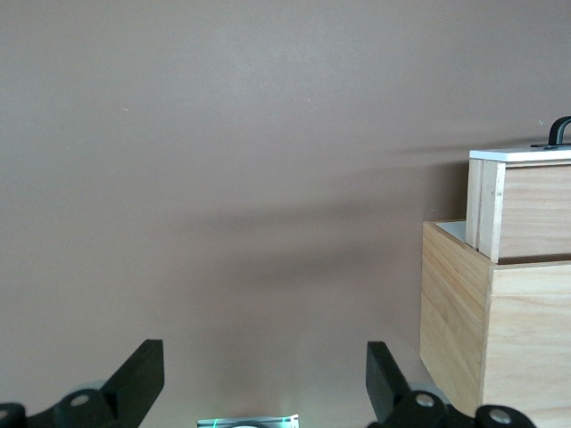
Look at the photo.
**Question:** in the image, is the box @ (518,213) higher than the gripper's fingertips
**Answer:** Yes.

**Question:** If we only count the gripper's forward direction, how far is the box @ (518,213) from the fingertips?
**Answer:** 0.261 metres forward.

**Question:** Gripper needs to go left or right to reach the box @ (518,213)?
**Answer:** Easy: right.

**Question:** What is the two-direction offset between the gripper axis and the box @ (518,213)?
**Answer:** The gripper should go 0.292 metres right and 0.045 metres up.

